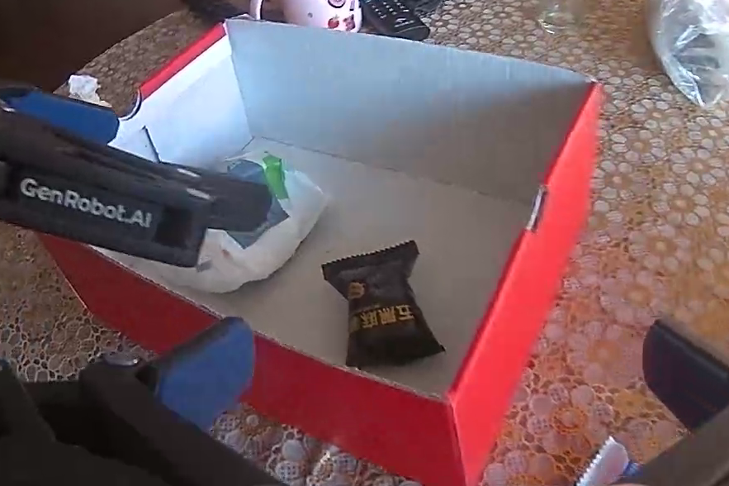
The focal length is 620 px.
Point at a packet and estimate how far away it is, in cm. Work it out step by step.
Position in the image: (383, 316)
Edges: (367, 252), (397, 366)
Size in the image = √((397 - 367)² + (366 - 252)²) = 118 px
Actual size ≈ 6.6 cm
Depth = focal length · actual size / size in the image = 620 · 6.6 / 118 = 34.7 cm
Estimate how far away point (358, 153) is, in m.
0.448
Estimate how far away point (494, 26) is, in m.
0.596
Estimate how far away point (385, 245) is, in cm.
39.0
